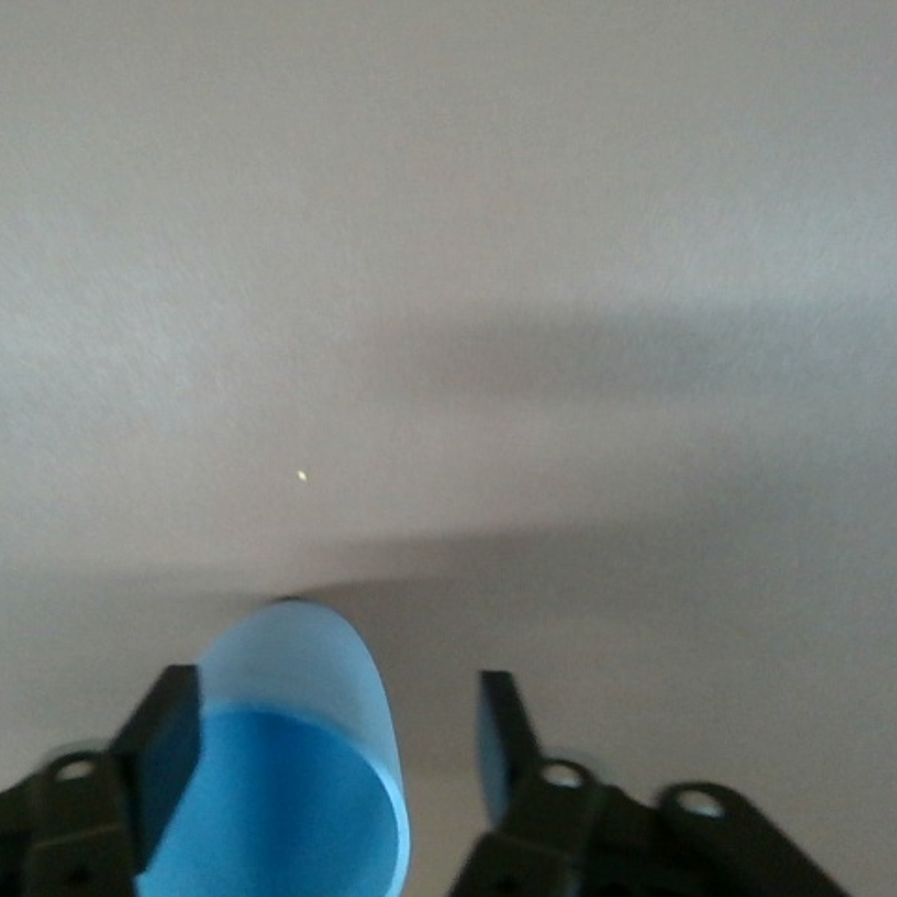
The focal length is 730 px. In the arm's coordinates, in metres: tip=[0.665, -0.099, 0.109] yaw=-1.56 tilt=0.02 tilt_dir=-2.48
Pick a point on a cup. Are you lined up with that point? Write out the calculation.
Cup: at (333, 711)
Where the gripper would land: (353, 590)
Gap right in the image: about -0.002 m
Gap up in the image: about -0.007 m
Image right, in the arm's axes = (cos(yaw), sin(yaw)) = (cos(-1.56), sin(-1.56)) = (0.011, -1.000)
Image up, in the arm's axes = (-sin(yaw), cos(yaw)) = (1.000, 0.011)
Move = gap right * image right + gap up * image up = -0.002 * (0.011, -1.000) + (-0.007) * (1.000, 0.011) = (-0.007, 0.002) m
Goal = tip + move = (0.665, -0.099) + (-0.007, 0.002) = (0.658, -0.097) m
Distance to move = sqrt((-0.007)^2 + 0.002^2) = 0.007 m
Lined up (within 0.02 m)? 0.007 < 0.02, so yes
